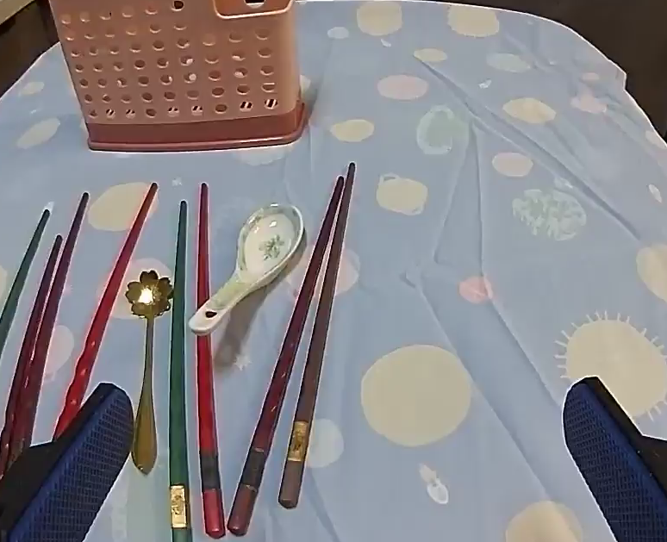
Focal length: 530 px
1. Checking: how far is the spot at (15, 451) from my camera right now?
Roughly 8.9 inches.
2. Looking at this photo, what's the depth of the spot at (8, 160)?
Roughly 16.3 inches.
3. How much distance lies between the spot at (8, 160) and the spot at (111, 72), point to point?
Roughly 5.8 inches.
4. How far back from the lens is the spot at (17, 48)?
Roughly 31.3 inches.
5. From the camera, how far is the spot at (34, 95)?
Roughly 20.0 inches.
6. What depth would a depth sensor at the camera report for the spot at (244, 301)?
Roughly 11.5 inches.
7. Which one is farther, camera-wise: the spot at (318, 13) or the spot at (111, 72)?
The spot at (318, 13).
